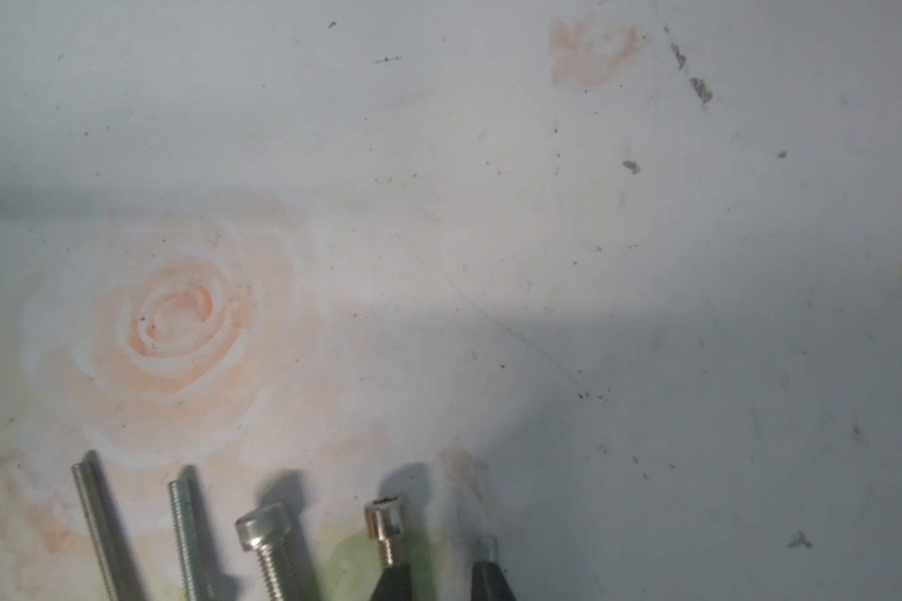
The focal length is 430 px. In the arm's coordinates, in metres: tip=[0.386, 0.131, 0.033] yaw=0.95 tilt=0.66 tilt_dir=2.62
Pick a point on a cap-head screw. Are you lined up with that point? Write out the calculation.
Cap-head screw: at (386, 531)
Where the gripper would land if lowered vertically: (438, 554)
Error right in the image ≈ -0.012 m
Error up in the image ≈ 0.007 m
Image right, in the arm's axes = (cos(yaw), sin(yaw)) = (cos(0.95), sin(0.95)) = (0.582, 0.813)
Image up, in the arm's axes = (-sin(yaw), cos(yaw)) = (-0.813, 0.582)
Move = error right × image right + error up × image up = -0.012 × (0.582, 0.813) + 0.007 × (-0.813, 0.582) = (-0.013, -0.006) m
Goal = tip + move = (0.386, 0.131) + (-0.013, -0.006) = (0.373, 0.125) m
Distance to move = √((-0.013)² + (-0.006)²) = 0.014 m
Lined up (within 0.02 m)? 0.014 < 0.02, so yes
